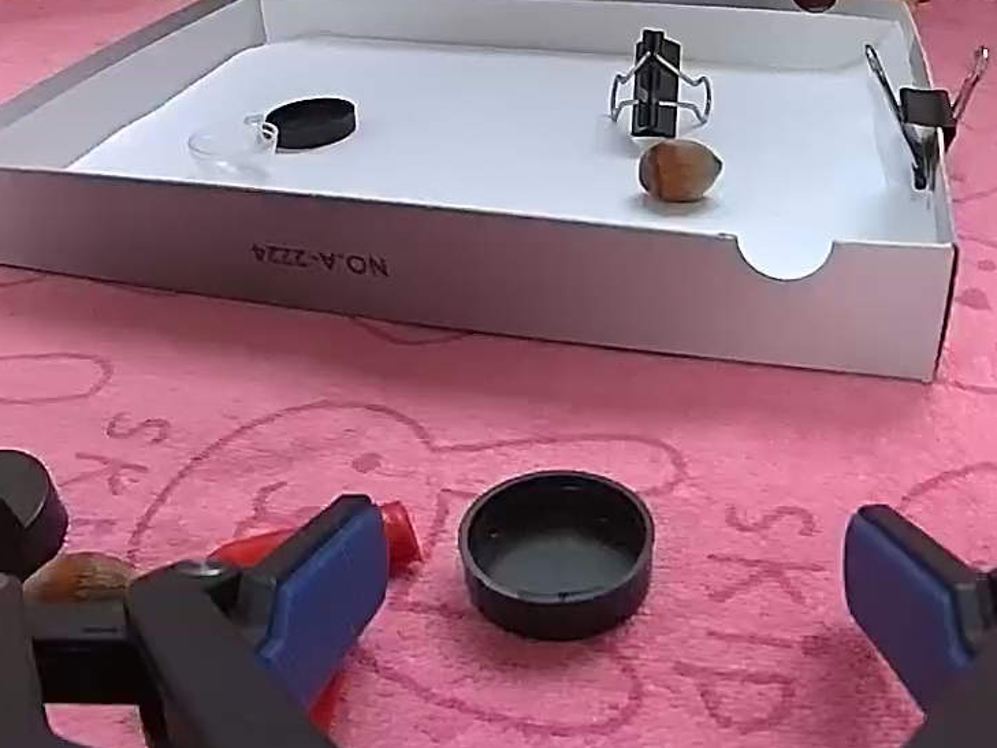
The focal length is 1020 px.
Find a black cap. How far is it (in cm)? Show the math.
Position in the image: (557, 550)
Edges: (460, 556), (653, 556)
Size in the image = 653 - 460 = 193 px
True size: about 3.4 cm
Depth = focal length * true size / size in the image = 1020 * 3.4 / 193 = 18.0 cm
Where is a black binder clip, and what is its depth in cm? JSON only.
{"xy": [657, 85], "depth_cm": 34.2}
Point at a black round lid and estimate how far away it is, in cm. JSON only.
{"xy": [312, 119], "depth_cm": 35.4}
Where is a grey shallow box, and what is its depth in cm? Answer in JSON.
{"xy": [419, 275], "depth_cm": 24.0}
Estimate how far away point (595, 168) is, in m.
0.33
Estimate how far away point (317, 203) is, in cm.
23.6
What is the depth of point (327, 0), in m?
0.46
